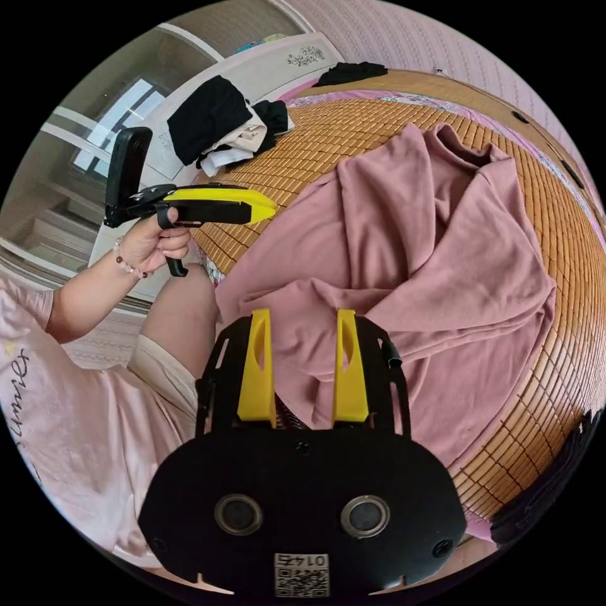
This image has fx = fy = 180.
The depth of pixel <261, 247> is 12.4 inches.
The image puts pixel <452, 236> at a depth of 6.9 inches.
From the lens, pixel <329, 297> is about 9.1 inches away.
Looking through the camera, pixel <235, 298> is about 12.6 inches away.
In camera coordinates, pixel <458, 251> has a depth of 6.7 inches.
